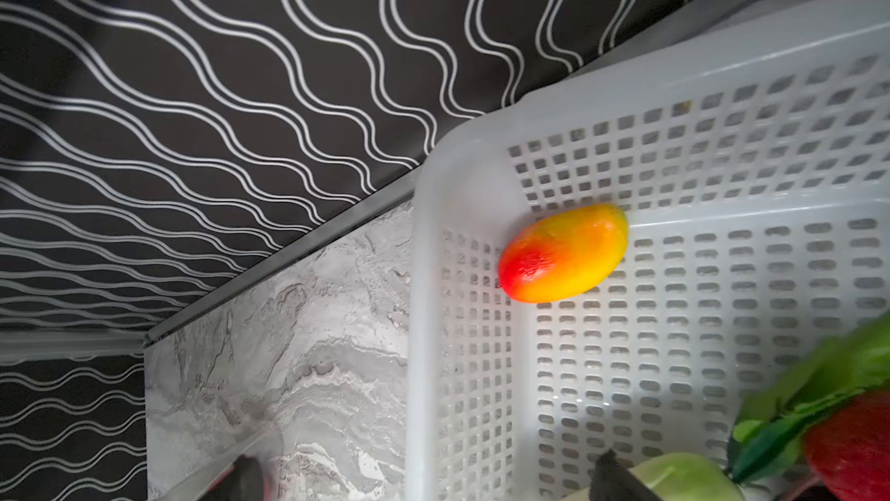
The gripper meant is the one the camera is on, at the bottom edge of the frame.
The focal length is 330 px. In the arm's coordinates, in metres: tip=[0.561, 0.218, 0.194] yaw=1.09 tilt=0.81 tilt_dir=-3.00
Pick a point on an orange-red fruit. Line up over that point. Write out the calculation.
Orange-red fruit: at (564, 252)
Going straight down, the gripper lands at: (546, 395)
Offset right in the picture ≈ 0.025 m
Offset up in the picture ≈ 0.084 m
Picture right, in the arm's axes = (cos(yaw), sin(yaw)) = (cos(1.09), sin(1.09)) = (0.462, 0.887)
Picture up, in the arm's axes = (-sin(yaw), cos(yaw)) = (-0.887, 0.462)
Move = offset right × picture right + offset up × picture up = 0.025 × (0.462, 0.887) + 0.084 × (-0.887, 0.462) = (-0.063, 0.061) m
Target = tip + move = (0.561, 0.218) + (-0.063, 0.061) = (0.498, 0.279) m
Length of the move = √((-0.063)² + 0.061²) = 0.088 m
Lined up before moving (within 0.02 m)? 0.088 ≥ 0.02, so no
